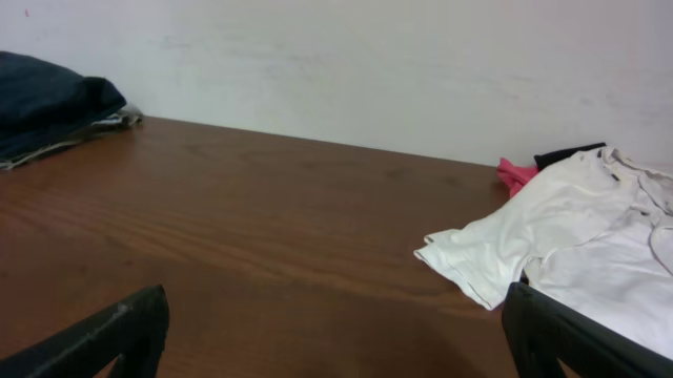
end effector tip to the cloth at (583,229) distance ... 42.2 centimeters
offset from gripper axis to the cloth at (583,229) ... 29.2 centimeters right / 13.9 centimeters down
